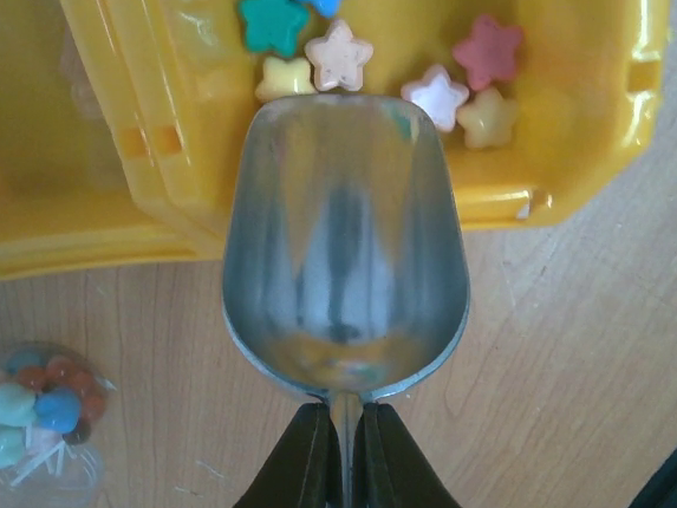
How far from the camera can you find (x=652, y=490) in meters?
0.27

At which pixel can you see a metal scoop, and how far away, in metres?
[343,238], 0.109 metres

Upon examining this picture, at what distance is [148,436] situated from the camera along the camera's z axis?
27.9cm

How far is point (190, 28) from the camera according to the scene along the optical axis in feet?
0.42

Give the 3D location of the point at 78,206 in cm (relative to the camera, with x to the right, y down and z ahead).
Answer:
(-10.4, -1.9, 18.5)

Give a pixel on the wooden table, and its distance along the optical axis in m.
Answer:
(585, 368), 0.232 m

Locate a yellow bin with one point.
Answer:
(561, 119)

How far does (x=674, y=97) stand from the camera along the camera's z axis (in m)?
0.17

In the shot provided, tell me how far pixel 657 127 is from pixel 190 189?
0.18 meters

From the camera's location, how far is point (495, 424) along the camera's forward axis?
0.25 m

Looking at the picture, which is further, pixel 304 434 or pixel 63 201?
pixel 63 201

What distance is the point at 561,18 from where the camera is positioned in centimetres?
12.4

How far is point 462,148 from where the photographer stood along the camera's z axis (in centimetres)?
17.4

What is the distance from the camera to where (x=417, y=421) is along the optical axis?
25.6 cm

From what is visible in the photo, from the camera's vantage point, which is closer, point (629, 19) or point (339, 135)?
point (629, 19)

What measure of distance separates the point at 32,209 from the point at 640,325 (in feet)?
0.91

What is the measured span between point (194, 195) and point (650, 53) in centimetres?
11.2

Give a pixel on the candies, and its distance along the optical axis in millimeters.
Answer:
(339,58), 161 millimeters

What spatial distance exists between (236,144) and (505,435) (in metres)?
0.21

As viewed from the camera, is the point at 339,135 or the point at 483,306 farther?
the point at 483,306

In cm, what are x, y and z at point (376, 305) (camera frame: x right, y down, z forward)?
(0.8, 1.1, 10.2)
